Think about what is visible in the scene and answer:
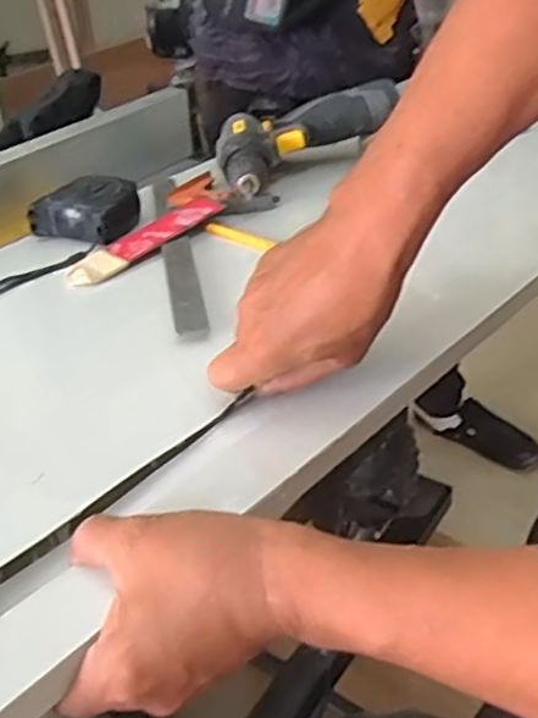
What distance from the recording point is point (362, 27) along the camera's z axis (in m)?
1.00

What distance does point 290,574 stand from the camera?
0.33 metres

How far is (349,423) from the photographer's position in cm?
46.3

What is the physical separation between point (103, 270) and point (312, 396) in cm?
23.6

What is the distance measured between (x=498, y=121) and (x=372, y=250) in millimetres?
86

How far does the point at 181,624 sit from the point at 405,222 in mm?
220

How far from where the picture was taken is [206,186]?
0.73 metres

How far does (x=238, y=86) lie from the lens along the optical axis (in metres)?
1.00

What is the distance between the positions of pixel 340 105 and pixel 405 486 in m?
0.39

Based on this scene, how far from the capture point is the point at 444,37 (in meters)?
0.38

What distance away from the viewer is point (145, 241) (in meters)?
0.65

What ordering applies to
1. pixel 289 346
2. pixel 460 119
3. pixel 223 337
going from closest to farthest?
pixel 460 119
pixel 289 346
pixel 223 337

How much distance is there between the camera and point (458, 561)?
0.31m

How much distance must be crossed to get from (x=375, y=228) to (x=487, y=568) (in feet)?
0.58

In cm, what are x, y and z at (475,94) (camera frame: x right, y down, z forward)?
(9.8, -12.6, 37.1)

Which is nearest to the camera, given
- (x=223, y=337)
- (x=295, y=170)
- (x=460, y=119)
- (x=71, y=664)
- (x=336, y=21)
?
(x=71, y=664)

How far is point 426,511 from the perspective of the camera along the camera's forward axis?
2.653 feet

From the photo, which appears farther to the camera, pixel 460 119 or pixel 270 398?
pixel 270 398

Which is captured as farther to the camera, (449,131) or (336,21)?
(336,21)

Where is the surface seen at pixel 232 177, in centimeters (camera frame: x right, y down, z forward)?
(-3.6, -17.8, 74.8)

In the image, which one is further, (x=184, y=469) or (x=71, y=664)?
(x=184, y=469)

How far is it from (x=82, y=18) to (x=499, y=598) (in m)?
2.41

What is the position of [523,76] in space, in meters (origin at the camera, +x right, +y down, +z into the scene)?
(0.119, -0.133, 0.366)
